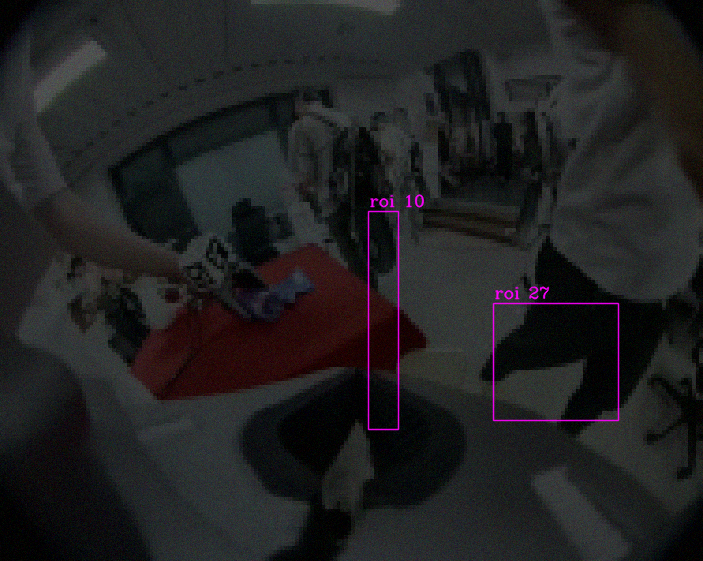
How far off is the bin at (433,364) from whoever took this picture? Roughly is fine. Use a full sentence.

In camera coordinates, the bin at (433,364) has a depth of 0.4 m.

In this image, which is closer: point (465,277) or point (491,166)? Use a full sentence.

Of point (465,277) and point (491,166), the one in front from the camera's view is point (465,277).

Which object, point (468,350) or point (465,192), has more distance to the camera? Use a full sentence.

As for point (468,350) and point (465,192), the farther away is point (465,192).

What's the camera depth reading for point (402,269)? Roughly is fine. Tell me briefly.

The photo places point (402,269) at a depth of 1.9 m.

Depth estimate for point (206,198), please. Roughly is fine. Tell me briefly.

Measured from the camera, point (206,198) is 2.2 m away.

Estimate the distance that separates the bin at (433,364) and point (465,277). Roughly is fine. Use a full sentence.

The actual distance between the bin at (433,364) and point (465,277) is close to 1.4 m.

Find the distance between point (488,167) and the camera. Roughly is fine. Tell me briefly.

Point (488,167) lies at roughly 4.4 m from the camera.

